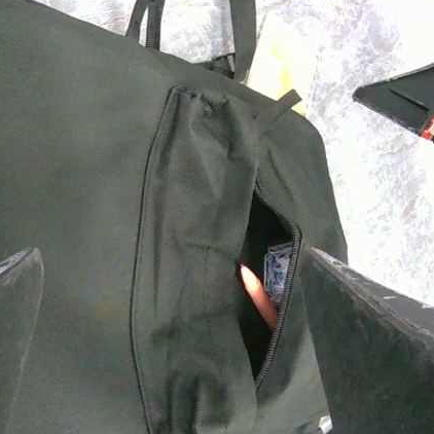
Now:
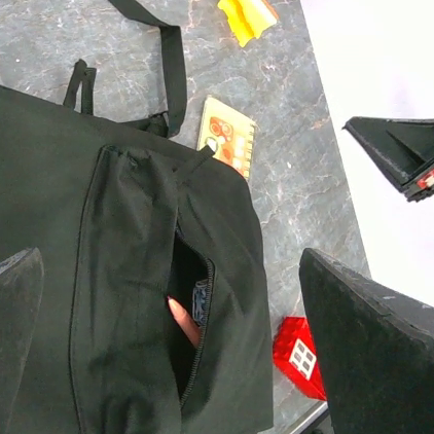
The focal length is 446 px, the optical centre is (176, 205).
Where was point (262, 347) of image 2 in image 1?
hidden
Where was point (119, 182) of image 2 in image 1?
[191, 130]
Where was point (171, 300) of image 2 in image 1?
[243, 268]
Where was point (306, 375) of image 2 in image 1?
hidden
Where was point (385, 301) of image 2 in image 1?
on the gripper
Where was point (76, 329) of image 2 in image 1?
[138, 296]
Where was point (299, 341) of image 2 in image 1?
hidden
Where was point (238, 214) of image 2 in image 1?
[316, 172]
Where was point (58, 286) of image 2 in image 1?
[118, 247]
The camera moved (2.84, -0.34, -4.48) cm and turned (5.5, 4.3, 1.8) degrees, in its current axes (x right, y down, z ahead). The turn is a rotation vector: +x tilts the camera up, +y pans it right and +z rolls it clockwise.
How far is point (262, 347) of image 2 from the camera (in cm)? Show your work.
Match in image 1: hidden, so can't triangulate
Depth ≈ 35.6 cm
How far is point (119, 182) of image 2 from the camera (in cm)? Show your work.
Match in image 1: (191, 130)
Lens distortion: small
Corrected for the turn = (191, 130) rotated by (-5.5, -4.3, -1.8) degrees = (156, 174)
Parallax in x = 156 - 119 = 37 px
Pixels from centre = 156 - 176 = -20 px
Depth = (focal length × move right - pixels from centre × move ahead) / parallax = (446 × 2.84 - (-20) × (-4.48)) / 37 = (1266.64 - 89.6) / 37 = 1177.04 / 37 = 31.8 cm
